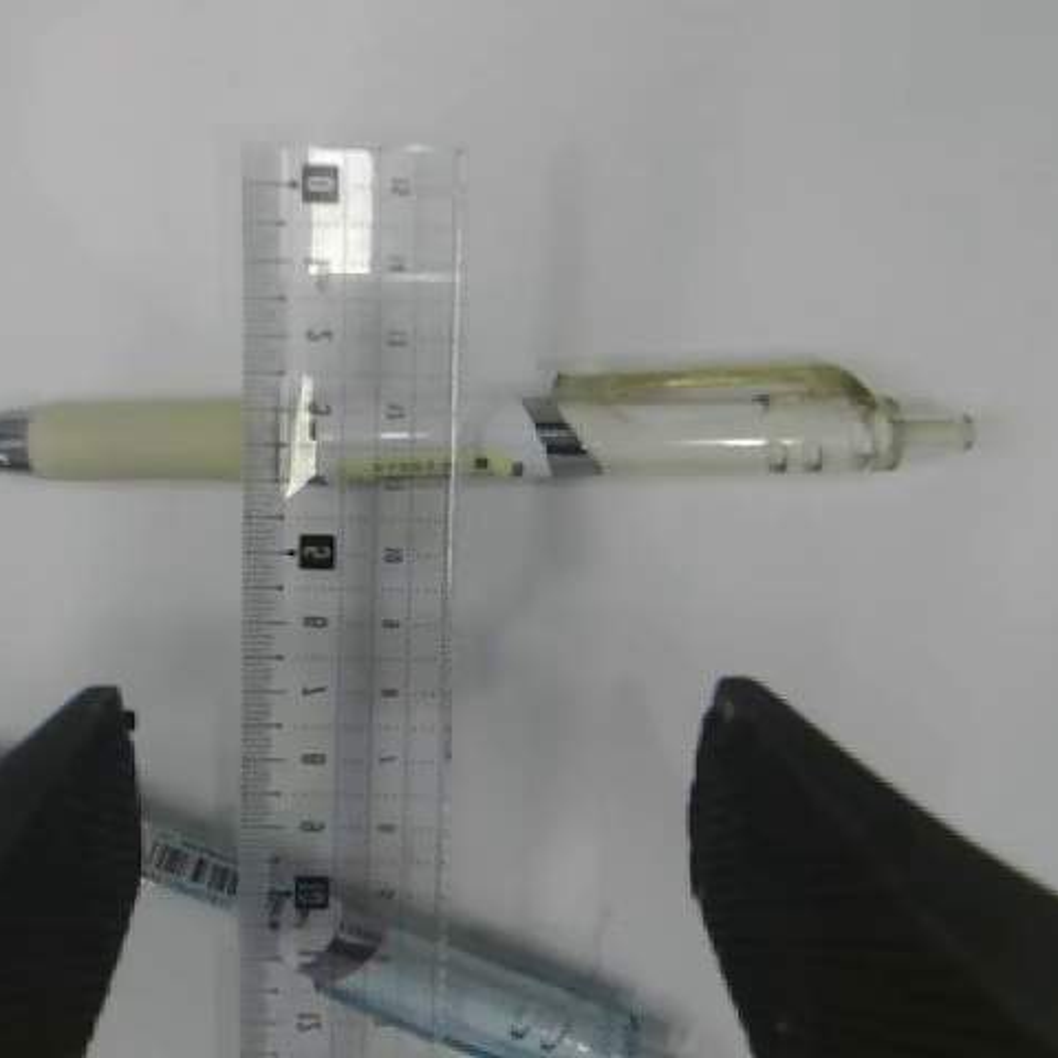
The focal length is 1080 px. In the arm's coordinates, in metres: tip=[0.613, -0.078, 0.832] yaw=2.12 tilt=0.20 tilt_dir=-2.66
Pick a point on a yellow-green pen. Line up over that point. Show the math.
Yellow-green pen: at (439, 435)
Spot straight below the gripper: (403, 614)
Offset right in the picture: about 0.005 m
Offset up in the picture: about 0.025 m
Picture right, in the arm's axes = (cos(yaw), sin(yaw)) = (cos(2.12), sin(2.12)) = (-0.522, 0.853)
Picture up, in the arm's axes = (-sin(yaw), cos(yaw)) = (-0.853, -0.522)
Move = offset right * picture right + offset up * picture up = 0.005 * (-0.522, 0.853) + 0.025 * (-0.853, -0.522) = (-0.024, -0.009) m
Goal = tip + move = (0.613, -0.078) + (-0.024, -0.009) = (0.589, -0.087) m
Distance to move = sqrt((-0.024)^2 + (-0.009)^2) = 0.026 m
Lined up before moving (within 0.02 m)? 0.026 >= 0.02, so no
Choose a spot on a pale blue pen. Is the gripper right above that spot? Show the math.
Pale blue pen: at (439, 992)
Spot straight below the gripper: (403, 614)
Offset right in the picture: about 0.005 m
Offset up in the picture: about -0.058 m
Picture right, in the arm's axes = (cos(yaw), sin(yaw)) = (cos(2.12), sin(2.12)) = (-0.522, 0.853)
Picture up, in the arm's axes = (-sin(yaw), cos(yaw)) = (-0.853, -0.522)
Move = offset right * picture right + offset up * picture up = 0.005 * (-0.522, 0.853) + (-0.058) * (-0.853, -0.522) = (0.047, 0.035) m
Goal = tip + move = (0.613, -0.078) + (0.047, 0.035) = (0.660, -0.043) m
Distance to move = sqrt(0.047^2 + 0.035^2) = 0.059 m
Lined up (within 0.02 m)? 0.059 >= 0.02, so no
